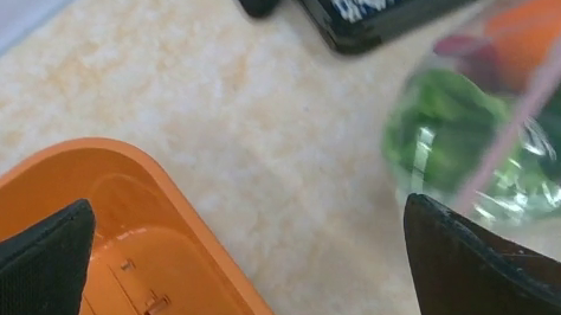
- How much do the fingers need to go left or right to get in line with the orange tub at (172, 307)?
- 70 millimetres left to line up with the orange tub at (172, 307).
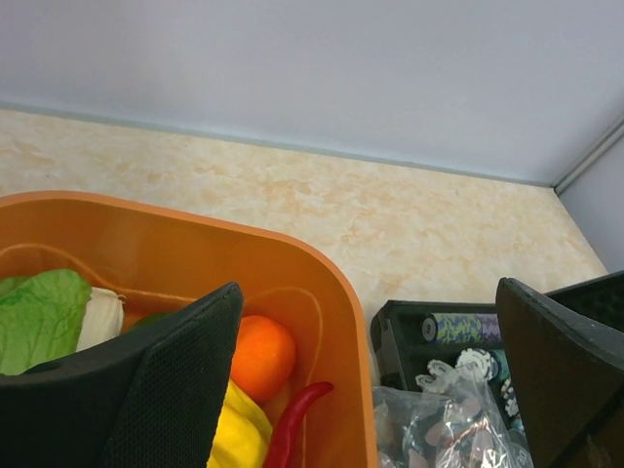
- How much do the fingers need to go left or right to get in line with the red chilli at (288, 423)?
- 60 millimetres left to line up with the red chilli at (288, 423).
